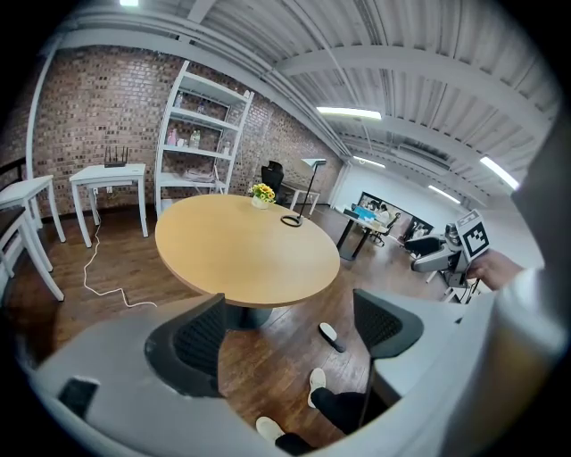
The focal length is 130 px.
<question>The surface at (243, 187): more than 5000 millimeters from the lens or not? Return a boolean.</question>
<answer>false</answer>
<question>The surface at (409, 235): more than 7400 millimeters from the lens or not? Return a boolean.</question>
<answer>false</answer>
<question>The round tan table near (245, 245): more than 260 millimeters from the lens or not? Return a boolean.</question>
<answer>true</answer>
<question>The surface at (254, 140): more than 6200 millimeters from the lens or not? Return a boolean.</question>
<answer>false</answer>
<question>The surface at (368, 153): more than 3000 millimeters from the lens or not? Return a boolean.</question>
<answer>true</answer>
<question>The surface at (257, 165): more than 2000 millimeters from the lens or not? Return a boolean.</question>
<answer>true</answer>
